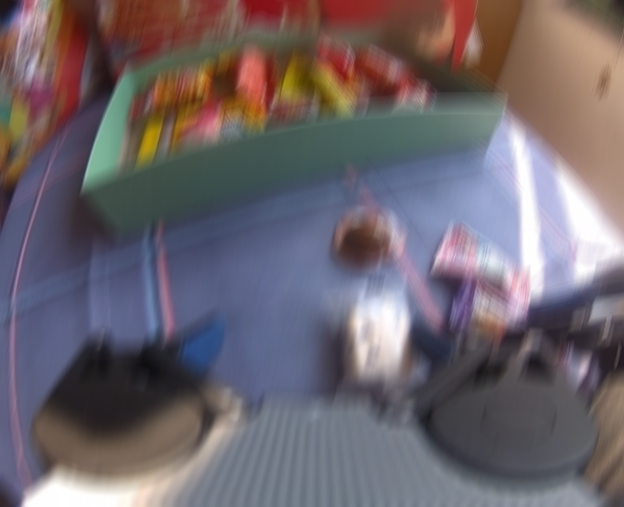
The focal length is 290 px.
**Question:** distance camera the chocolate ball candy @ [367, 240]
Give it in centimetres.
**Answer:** about 18 cm

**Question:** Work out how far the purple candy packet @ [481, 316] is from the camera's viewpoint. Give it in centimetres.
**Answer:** about 15 cm

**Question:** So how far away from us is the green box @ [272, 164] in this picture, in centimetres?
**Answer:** about 19 cm

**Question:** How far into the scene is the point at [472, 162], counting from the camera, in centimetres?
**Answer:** about 25 cm

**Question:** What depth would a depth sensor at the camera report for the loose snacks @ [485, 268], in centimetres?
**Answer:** about 16 cm

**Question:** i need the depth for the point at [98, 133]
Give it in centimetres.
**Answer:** about 17 cm

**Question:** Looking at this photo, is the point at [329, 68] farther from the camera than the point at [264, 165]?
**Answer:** yes

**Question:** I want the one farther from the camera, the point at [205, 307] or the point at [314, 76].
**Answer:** the point at [314, 76]

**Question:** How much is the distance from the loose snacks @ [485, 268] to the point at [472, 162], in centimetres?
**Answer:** about 14 cm

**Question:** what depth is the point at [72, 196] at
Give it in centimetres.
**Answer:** about 21 cm

